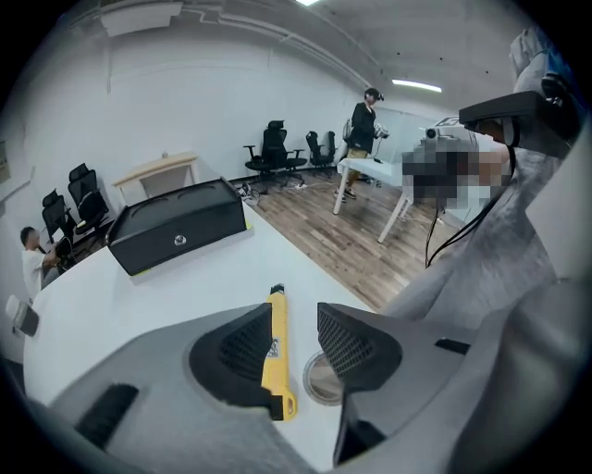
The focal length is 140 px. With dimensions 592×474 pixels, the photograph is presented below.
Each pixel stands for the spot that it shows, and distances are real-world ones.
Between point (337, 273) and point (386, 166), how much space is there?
1.61 meters

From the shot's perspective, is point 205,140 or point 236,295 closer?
point 236,295

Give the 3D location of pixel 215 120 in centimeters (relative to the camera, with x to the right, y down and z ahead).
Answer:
(-132.5, -189.4, 171.6)

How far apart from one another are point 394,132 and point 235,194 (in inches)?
217.21

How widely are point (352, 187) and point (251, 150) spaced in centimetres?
222.0

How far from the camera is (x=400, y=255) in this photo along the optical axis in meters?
1.38

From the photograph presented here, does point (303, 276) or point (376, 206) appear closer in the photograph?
point (303, 276)

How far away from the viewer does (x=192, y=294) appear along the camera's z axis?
16.8cm

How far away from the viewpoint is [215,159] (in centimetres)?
210.9

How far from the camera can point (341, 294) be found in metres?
0.20

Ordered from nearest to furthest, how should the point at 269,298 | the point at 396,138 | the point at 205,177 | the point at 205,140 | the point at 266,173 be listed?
the point at 269,298 < the point at 205,140 < the point at 205,177 < the point at 266,173 < the point at 396,138

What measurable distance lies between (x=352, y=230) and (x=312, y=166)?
2643mm

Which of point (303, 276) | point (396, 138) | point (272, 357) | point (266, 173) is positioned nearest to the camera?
point (272, 357)

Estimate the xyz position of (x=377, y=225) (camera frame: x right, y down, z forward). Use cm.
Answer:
(114.4, -15.3, 182.0)

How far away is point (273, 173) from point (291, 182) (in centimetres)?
54.5

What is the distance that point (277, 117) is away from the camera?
2310 mm

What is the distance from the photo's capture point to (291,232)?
5.067 ft

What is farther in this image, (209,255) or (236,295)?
(209,255)

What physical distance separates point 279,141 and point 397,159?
3.96 meters

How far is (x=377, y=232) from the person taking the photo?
5.540 ft

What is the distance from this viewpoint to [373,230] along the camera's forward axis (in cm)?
172.7

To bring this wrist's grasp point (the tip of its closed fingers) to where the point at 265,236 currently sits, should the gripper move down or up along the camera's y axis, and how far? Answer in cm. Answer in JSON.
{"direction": "up", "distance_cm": 5.3}

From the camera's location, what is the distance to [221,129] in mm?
1855

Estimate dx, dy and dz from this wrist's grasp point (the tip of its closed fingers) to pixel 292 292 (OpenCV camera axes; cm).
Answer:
(-1.4, 3.0, 9.0)

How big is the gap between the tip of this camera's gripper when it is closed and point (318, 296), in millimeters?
99

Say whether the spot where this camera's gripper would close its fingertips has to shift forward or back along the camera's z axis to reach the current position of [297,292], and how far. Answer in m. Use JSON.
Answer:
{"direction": "forward", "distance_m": 0.091}

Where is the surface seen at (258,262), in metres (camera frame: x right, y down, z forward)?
(-0.066, 0.045, 0.234)
